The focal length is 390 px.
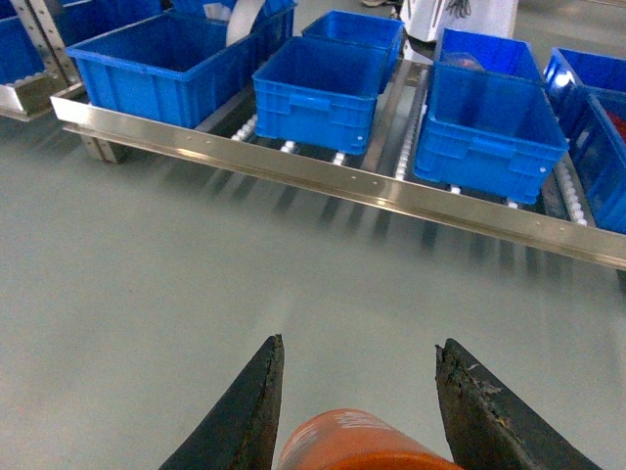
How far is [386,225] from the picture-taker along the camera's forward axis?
1.383 metres

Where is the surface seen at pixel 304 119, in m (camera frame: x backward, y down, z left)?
(-1.049, -0.335, 0.036)

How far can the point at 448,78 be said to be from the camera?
123.9cm

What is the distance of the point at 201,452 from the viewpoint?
6.4cm

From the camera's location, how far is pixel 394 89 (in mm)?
1402

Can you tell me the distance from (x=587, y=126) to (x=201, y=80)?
1.118m

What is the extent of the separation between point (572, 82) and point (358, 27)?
837mm

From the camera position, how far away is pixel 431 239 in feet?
4.433

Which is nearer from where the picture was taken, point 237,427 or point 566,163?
point 237,427

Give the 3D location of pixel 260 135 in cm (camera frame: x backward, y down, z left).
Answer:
(-111.3, -31.1, 16.4)

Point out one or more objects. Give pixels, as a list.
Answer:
- orange cap [357, 446]

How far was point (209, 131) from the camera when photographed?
1.087 metres

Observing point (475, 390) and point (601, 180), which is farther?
point (601, 180)

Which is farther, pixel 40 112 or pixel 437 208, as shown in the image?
pixel 40 112

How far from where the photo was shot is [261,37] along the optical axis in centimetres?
137.0

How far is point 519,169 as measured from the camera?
948mm

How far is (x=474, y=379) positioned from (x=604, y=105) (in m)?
1.472

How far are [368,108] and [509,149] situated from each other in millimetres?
352
